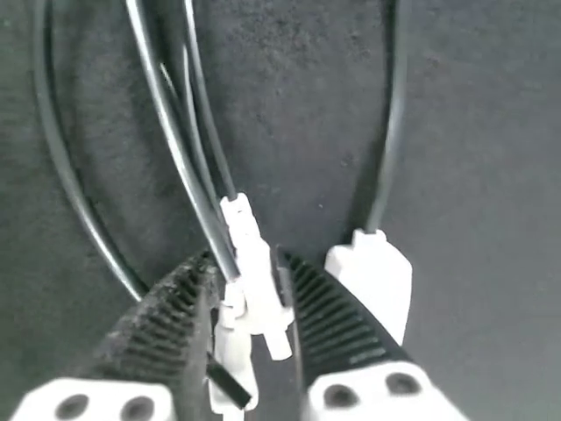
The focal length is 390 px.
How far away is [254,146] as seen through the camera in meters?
0.13

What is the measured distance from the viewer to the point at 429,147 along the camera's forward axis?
15.0 centimetres

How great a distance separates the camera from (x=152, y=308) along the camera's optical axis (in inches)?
3.94

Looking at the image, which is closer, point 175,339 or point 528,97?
point 175,339

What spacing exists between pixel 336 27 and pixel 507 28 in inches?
2.48

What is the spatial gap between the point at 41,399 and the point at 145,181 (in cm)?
7.2

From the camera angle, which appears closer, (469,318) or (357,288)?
(357,288)

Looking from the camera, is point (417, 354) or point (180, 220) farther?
point (417, 354)

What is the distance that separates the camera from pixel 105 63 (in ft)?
0.37

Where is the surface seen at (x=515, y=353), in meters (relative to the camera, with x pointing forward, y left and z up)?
(0.217, -0.123, -0.078)

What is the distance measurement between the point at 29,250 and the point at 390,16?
0.454 feet

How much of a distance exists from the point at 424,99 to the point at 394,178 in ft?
0.10

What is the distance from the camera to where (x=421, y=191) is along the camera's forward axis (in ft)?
0.52

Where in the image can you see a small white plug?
(255, 290)

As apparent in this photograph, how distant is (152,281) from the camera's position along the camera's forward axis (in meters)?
0.14

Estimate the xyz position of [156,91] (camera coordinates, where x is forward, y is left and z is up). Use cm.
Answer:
(10.9, 3.7, 3.3)

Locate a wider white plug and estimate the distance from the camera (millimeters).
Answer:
(372, 276), 142 millimeters

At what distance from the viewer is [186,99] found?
11.8 cm

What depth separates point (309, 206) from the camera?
149 mm
